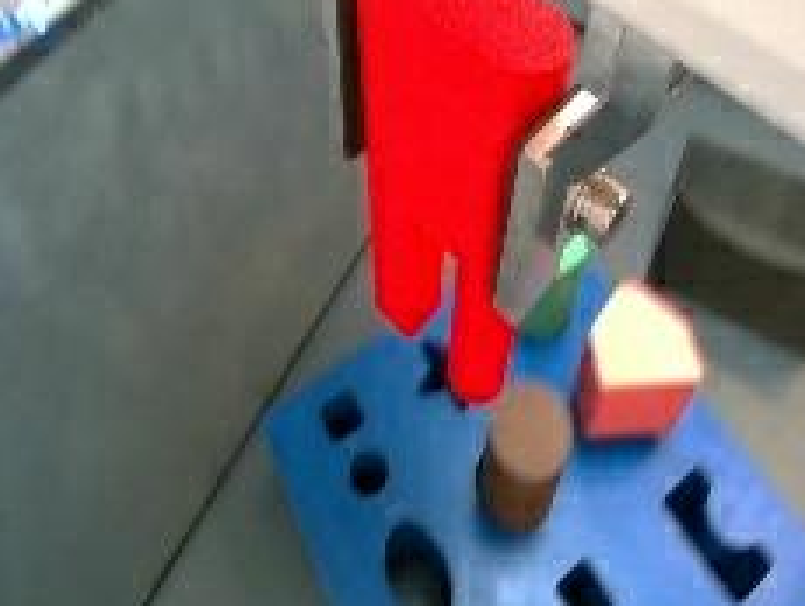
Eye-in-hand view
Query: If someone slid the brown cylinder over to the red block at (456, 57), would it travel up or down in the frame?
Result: up
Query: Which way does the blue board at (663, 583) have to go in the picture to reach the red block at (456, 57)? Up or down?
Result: up
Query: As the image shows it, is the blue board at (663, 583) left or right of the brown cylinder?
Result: right
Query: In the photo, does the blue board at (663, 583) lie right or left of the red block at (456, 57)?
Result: right
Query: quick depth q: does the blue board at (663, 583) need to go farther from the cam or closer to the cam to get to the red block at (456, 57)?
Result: closer
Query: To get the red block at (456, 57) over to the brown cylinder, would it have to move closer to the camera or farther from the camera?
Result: farther
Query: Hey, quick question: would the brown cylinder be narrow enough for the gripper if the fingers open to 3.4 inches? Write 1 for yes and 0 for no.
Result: 1
